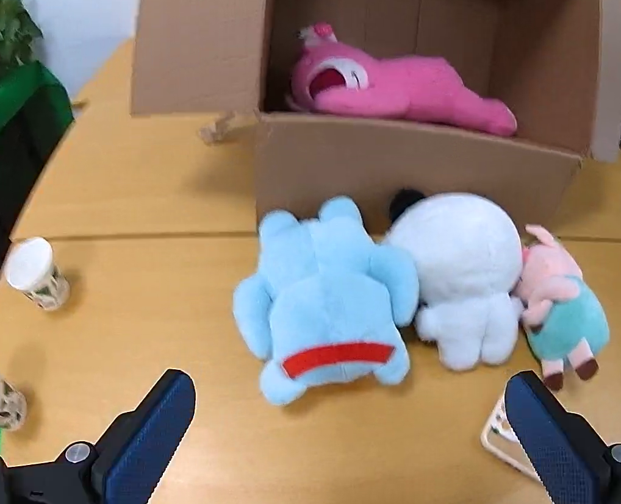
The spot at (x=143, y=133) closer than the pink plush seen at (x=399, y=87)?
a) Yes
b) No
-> b
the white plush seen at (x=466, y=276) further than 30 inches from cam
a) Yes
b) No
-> b
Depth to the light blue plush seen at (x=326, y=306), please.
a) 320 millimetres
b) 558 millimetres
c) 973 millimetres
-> a
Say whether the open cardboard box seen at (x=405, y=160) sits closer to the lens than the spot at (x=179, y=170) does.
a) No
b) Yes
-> b
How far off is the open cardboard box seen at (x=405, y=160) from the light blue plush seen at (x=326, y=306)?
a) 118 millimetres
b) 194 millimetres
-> b
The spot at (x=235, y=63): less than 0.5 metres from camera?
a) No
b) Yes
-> b
